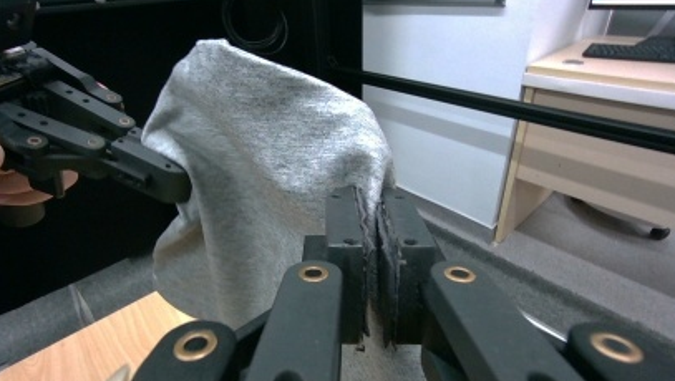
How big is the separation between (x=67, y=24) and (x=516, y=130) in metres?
1.468

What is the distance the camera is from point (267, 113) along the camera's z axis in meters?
0.123

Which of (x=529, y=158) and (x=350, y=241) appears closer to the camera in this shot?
(x=350, y=241)

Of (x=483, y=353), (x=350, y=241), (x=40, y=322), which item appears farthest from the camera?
(x=40, y=322)

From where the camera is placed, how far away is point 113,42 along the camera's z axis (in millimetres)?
1146

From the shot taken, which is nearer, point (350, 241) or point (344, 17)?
point (350, 241)

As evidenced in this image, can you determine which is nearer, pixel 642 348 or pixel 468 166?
pixel 642 348

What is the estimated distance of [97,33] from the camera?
43.74 inches

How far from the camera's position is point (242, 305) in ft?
0.620

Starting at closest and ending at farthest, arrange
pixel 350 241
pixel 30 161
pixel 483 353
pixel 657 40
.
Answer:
1. pixel 483 353
2. pixel 350 241
3. pixel 30 161
4. pixel 657 40

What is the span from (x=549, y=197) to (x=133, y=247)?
6.320ft

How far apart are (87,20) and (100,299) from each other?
3.355 ft

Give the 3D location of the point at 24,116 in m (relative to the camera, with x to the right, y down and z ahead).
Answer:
(-0.152, -0.036, 0.172)

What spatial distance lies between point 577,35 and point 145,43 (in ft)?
5.107

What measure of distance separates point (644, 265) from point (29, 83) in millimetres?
1788

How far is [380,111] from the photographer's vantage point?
1.701 meters

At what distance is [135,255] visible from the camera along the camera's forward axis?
5.337 feet

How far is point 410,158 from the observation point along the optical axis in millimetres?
1678

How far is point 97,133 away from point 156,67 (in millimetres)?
1240

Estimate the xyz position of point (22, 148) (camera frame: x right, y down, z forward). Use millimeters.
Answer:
(-142, -19, 160)

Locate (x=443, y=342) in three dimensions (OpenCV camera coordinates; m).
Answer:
(0.019, 0.027, 0.064)

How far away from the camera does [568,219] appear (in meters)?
1.616

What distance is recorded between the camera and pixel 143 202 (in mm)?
1458
